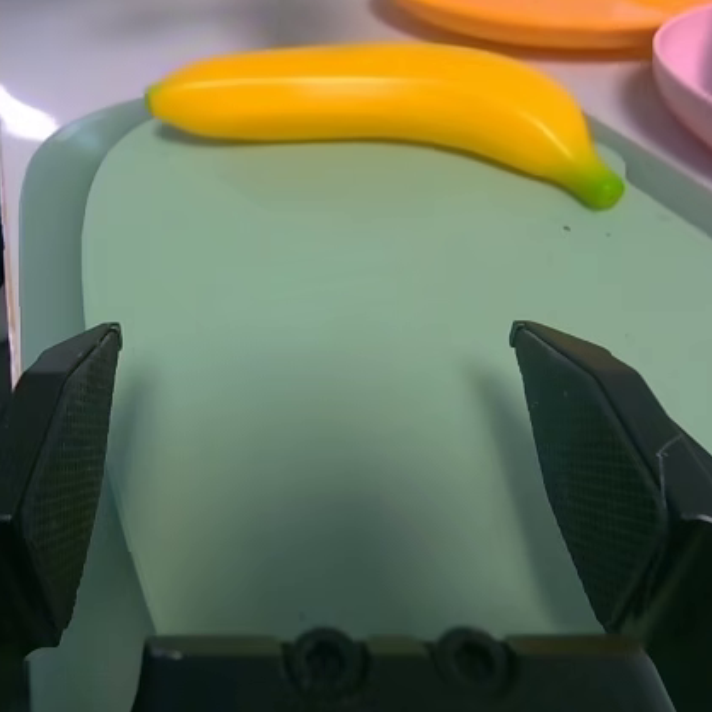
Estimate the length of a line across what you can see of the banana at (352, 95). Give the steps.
True size ≈ 14.5 cm
Edges: (190, 65), (590, 139)
Size in pixels = √((590 - 190)² + (139 - 65)²) = 407 px
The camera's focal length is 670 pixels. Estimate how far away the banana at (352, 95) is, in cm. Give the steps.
Depth = focal length × true size / size in pixels = 670 × 14.5 / 407 = 23.9 cm
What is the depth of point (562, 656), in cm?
6.1
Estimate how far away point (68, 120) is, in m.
0.294
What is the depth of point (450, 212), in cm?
22.3
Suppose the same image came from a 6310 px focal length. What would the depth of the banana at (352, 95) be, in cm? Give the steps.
Depth = focal length × true size / size in pixels = 6310 × 14.5 / 407 = 224.8 cm
